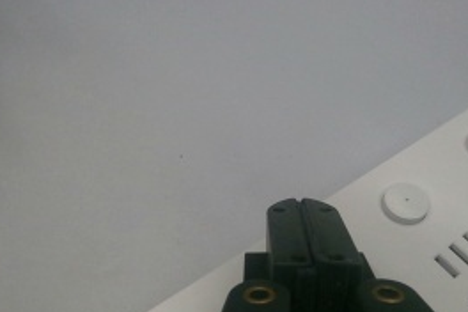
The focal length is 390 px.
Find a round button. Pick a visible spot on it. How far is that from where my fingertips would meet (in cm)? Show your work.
Where the fingertips would meet: pixel (286, 238), depth ~ 11.2 cm
Round button: pixel (405, 197), depth ~ 12.1 cm
Forward = object depth - fingertip depth = 12.1 - 11.2 = 0.9 cm
Right of the fingertips ~ 3.8 cm
Down from the fingertips ~ -1.2 cm
Total distance = sqrt(forward**2 + right**2 + down**2) = sqrt(0.9**2 + 3.8**2 + (-1.2)**2) = 4.1 cm
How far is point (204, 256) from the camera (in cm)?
14.8
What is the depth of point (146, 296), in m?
0.14
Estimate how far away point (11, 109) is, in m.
0.20
